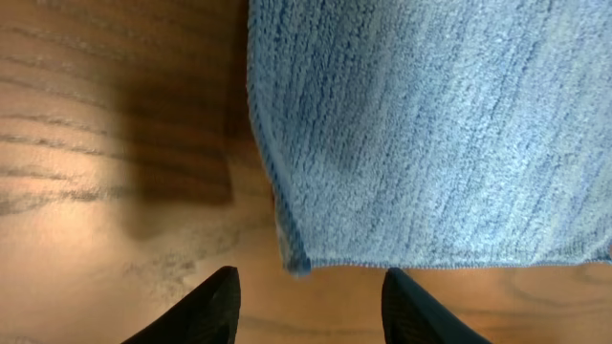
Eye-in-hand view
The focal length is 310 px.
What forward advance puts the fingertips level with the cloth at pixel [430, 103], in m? 0.061 m
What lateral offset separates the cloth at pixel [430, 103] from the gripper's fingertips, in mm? right 53 mm
